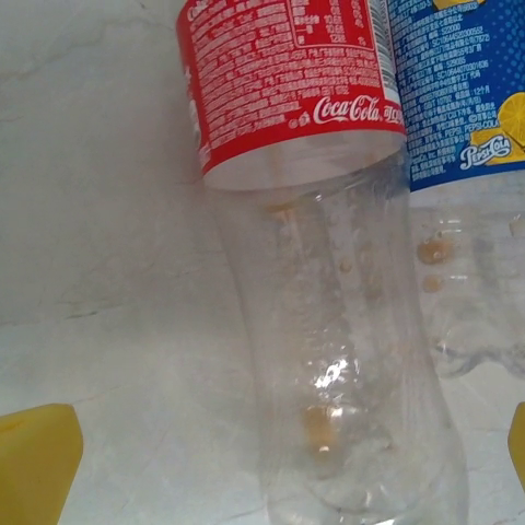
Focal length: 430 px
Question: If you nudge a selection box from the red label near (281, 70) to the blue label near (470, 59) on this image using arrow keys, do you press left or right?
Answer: right

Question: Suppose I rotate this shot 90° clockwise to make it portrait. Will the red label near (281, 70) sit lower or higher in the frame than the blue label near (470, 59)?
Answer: higher

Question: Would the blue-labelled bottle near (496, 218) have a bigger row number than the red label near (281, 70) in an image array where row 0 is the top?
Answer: yes

